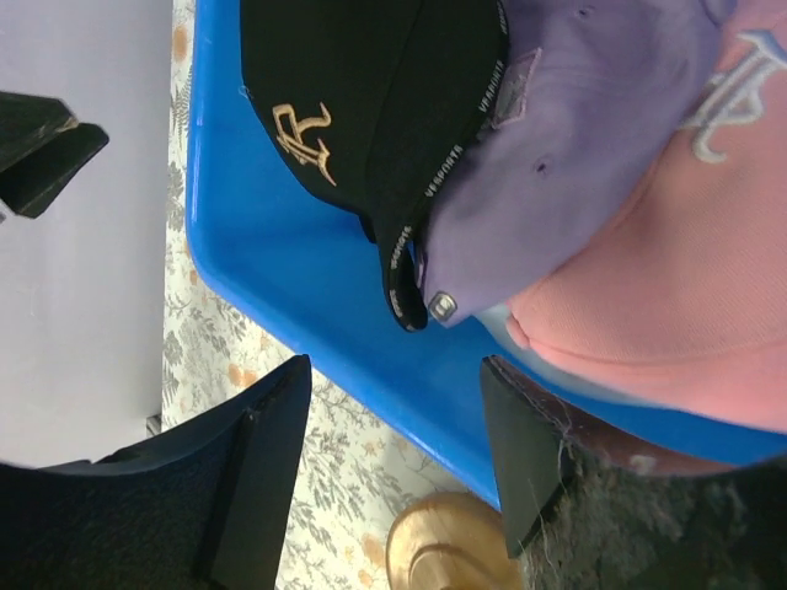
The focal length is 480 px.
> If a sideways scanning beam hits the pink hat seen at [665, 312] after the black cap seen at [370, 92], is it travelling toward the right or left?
right
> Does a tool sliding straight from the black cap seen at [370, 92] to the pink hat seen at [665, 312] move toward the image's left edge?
no
